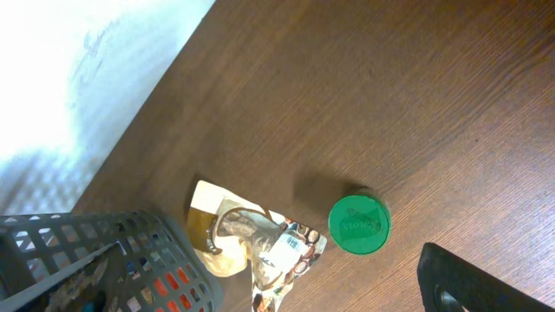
[request] What's the remaining forward stroke to the small green-lidded jar located at (357,224)?
[reply] 176 millimeters.
[request] How far is the crumpled snack bag located at (261,247) displaced sideways from the gripper fingers?
[reply] Left by 21 millimeters.
[request] Which way is the small green-lidded jar located at (357,224) from the gripper, left or right?
[reply] Right.
[request] How far in the gripper's pointing direction does the crumpled snack bag located at (261,247) lie beyond the fingertips?
[reply] 231 millimeters.
